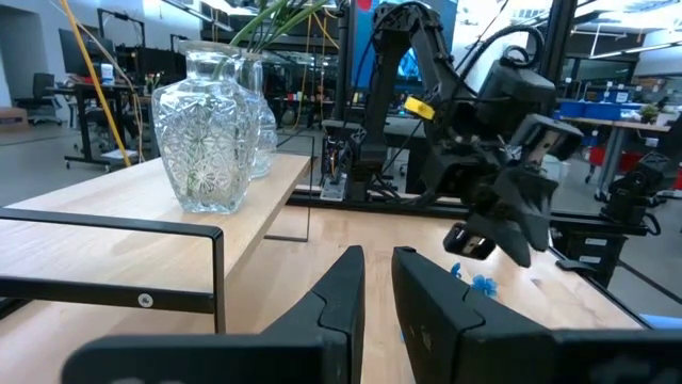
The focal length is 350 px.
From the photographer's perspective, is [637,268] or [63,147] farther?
[63,147]

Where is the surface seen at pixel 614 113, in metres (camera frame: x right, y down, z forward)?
(2.546, -0.771, 3.210)

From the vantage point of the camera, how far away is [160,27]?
167.91 inches

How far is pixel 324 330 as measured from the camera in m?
0.058

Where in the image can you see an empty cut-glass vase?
(203, 128)

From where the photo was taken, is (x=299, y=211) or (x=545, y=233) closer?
(x=545, y=233)

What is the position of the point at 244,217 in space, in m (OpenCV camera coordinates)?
(-0.080, 0.017, 0.280)

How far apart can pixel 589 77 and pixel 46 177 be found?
20.246 ft

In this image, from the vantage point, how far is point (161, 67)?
424.2cm

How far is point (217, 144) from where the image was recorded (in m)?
0.252

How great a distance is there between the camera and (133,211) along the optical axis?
259 mm

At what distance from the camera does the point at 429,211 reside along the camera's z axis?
31.07 inches

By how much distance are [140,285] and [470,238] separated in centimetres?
34.2

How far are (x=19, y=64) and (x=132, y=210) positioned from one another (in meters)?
6.078

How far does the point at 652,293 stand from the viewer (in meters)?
1.828

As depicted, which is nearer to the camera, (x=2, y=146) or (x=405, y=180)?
(x=405, y=180)

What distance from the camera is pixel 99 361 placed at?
3.6 cm

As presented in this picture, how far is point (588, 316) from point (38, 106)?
20.770 ft
